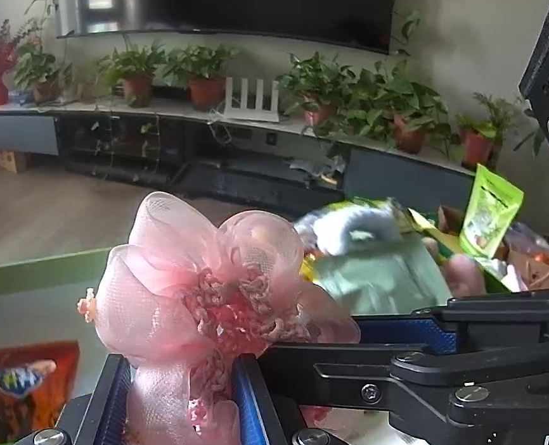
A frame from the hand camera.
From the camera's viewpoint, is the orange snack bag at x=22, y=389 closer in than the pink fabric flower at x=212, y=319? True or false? false
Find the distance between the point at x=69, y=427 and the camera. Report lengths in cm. 7.3 centimetres
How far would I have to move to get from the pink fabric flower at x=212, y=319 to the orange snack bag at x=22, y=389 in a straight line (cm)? 22.4 centimetres
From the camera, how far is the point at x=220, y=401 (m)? 0.100 metres
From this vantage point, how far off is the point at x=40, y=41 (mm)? 1704 millimetres
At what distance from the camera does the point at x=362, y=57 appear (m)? 1.494 metres
